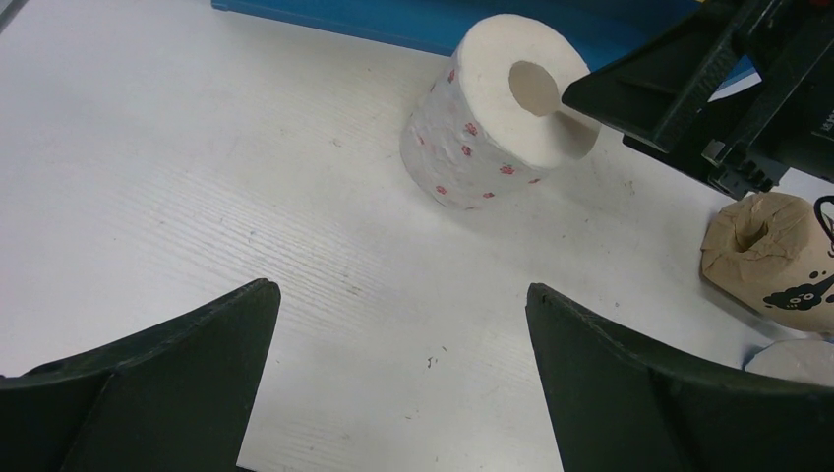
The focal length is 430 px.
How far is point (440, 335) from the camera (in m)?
0.346
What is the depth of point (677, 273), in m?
0.446
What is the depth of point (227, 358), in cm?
11.0
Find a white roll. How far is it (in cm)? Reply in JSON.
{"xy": [494, 132], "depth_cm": 26.1}
